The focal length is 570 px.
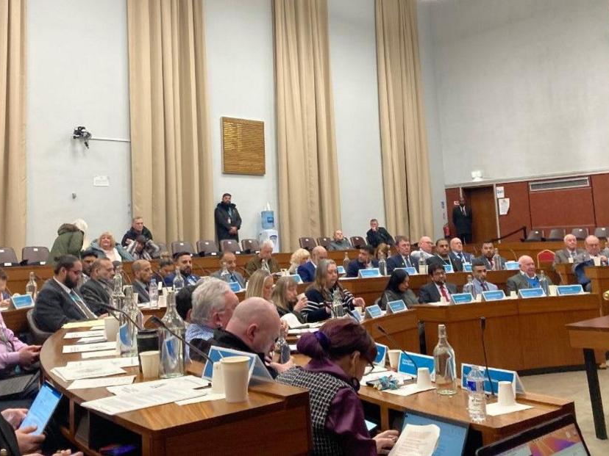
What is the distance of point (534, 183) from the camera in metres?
13.3

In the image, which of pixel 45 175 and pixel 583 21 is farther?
pixel 583 21

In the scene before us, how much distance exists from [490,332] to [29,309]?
3.94 m

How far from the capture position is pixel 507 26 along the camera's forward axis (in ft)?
44.7

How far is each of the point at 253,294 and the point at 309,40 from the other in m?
8.75

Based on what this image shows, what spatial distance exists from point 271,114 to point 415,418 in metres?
9.45

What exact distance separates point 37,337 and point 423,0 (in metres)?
12.4

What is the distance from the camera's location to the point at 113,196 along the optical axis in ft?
29.1

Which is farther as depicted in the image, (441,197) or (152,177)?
(441,197)

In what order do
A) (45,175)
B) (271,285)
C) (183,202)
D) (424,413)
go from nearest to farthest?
(424,413)
(271,285)
(45,175)
(183,202)

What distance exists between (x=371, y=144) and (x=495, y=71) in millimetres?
3574

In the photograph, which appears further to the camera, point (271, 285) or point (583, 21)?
point (583, 21)

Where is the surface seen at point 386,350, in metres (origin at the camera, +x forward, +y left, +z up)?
(2.97, -0.42, -0.63)

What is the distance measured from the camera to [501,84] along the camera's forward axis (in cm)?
1366

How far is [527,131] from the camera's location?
13.3 meters

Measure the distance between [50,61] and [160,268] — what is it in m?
4.06

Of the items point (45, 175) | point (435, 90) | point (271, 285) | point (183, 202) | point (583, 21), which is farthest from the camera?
point (435, 90)

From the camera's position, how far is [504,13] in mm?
13660

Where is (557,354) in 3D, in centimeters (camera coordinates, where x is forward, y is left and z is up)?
(545, -235, -118)

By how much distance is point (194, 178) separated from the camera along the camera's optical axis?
31.4 ft

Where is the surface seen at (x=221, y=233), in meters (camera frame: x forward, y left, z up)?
(9.79, 1.44, -0.10)

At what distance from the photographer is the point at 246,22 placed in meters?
10.8

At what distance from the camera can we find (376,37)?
13.3 m
